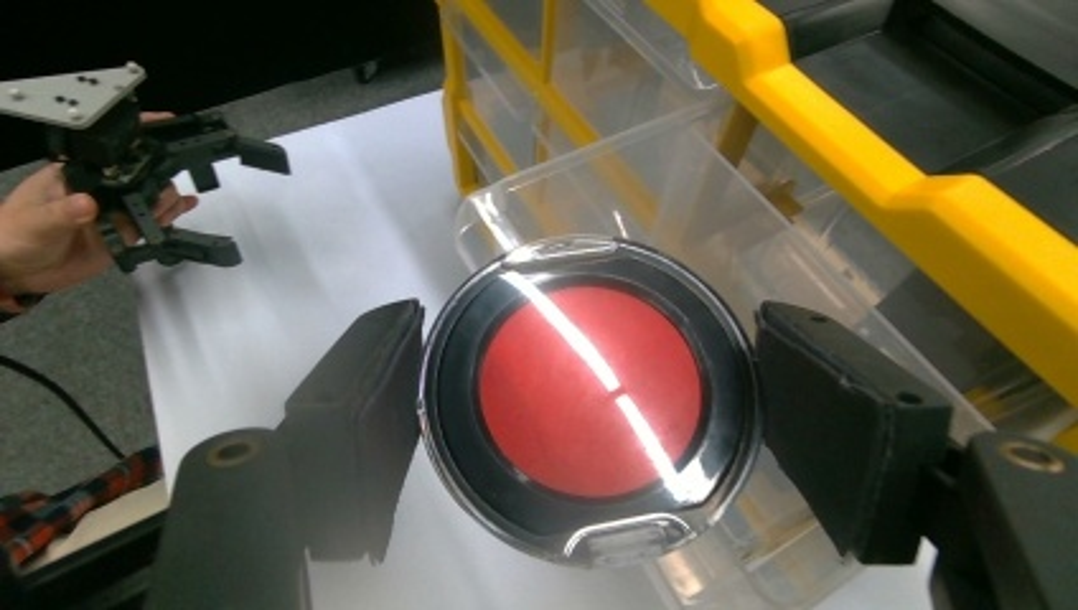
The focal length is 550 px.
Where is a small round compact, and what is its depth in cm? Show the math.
Position in the image: (588, 400)
Edges: (420, 401), (758, 401)
Apparent span = 758 − 420 = 338 px
Real span ≈ 5.9 cm
Distance = focal length × real span / apparent span = 550 × 5.9 / 338 = 9.6 cm
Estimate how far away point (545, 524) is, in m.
0.091
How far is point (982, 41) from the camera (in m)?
0.159
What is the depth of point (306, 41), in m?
1.395
